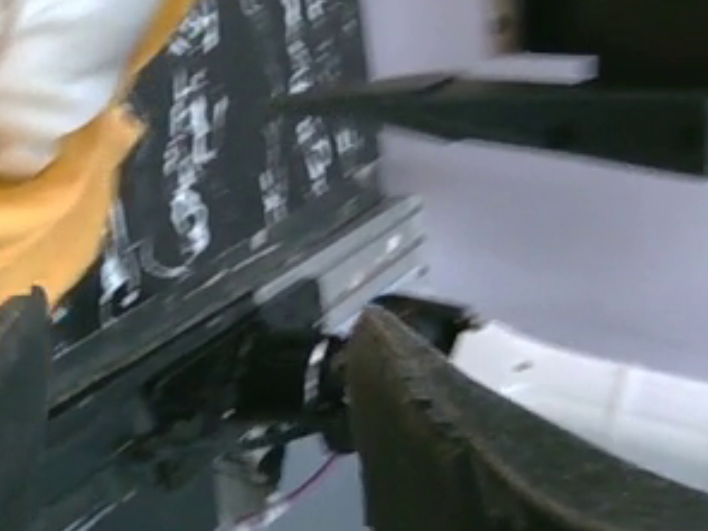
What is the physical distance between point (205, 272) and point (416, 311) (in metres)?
0.13

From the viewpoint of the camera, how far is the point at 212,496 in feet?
1.96

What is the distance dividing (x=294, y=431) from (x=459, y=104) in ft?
1.20

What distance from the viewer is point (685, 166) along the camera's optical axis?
23.8cm

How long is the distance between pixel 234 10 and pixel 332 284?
0.754 feet

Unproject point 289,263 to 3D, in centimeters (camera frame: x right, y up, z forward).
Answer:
(-4.7, 0.2, 66.8)

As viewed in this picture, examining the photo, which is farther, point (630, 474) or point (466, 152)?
point (466, 152)

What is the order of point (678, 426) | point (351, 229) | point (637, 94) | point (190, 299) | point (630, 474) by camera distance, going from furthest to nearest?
point (351, 229) > point (190, 299) > point (678, 426) > point (637, 94) > point (630, 474)

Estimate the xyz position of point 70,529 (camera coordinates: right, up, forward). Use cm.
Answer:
(-14.7, -13.7, 48.1)

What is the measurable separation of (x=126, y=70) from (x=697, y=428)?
1.086ft

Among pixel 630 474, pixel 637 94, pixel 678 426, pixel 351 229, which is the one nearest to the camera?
pixel 630 474

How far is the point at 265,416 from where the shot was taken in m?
0.58

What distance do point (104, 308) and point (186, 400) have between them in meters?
0.09

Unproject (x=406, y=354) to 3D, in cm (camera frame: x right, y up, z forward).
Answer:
(0.6, -1.1, 11.7)

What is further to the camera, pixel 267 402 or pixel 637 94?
pixel 267 402

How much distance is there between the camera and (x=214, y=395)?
1.860 ft

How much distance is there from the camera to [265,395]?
1.891 feet

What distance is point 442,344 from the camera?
543mm

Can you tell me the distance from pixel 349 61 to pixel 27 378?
2.125 ft

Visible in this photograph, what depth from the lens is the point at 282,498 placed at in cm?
67.2

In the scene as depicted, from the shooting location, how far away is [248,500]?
0.63 meters

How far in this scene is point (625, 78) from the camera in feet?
0.85

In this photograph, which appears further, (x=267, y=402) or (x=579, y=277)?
(x=579, y=277)
